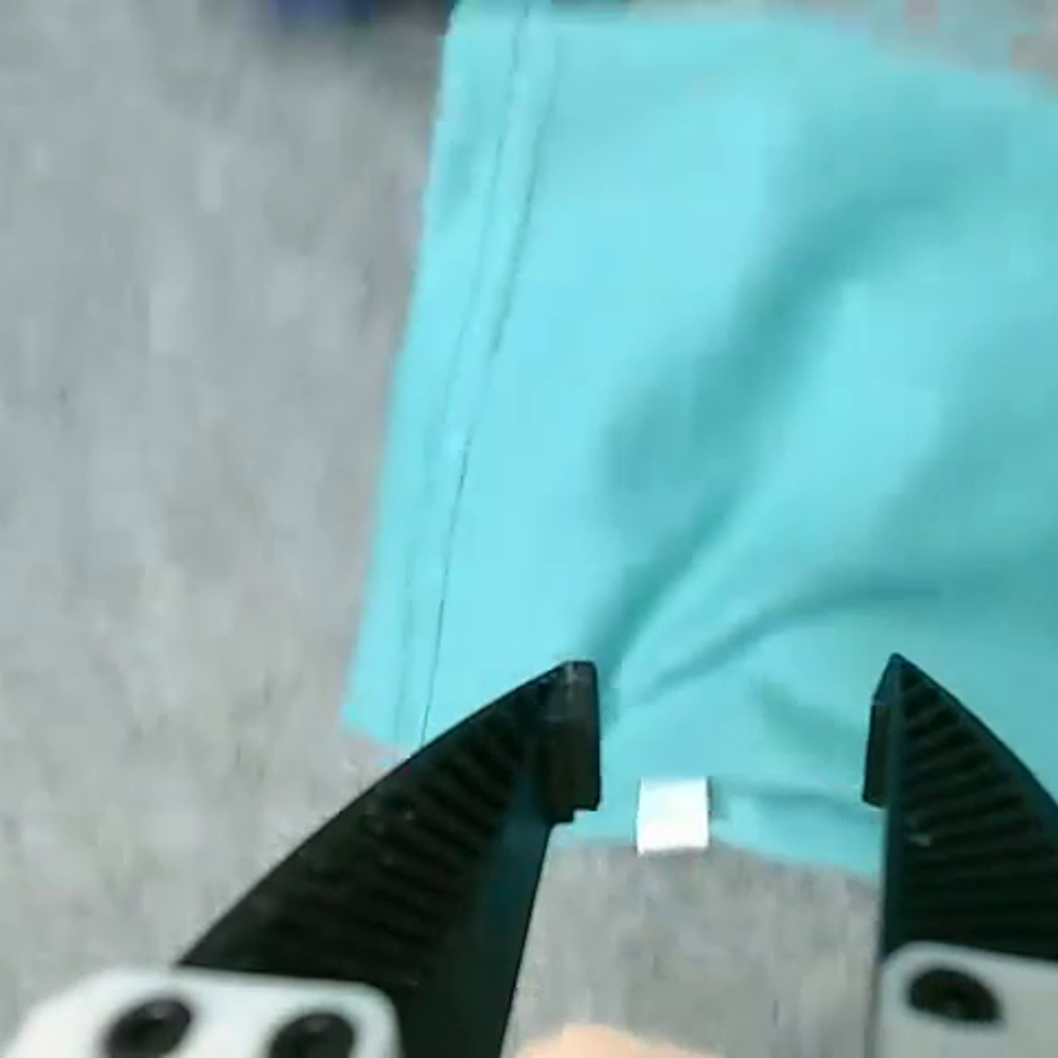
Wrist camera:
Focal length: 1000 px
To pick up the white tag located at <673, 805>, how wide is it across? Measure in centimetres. 1.4cm
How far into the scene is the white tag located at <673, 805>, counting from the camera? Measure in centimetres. 19.6cm
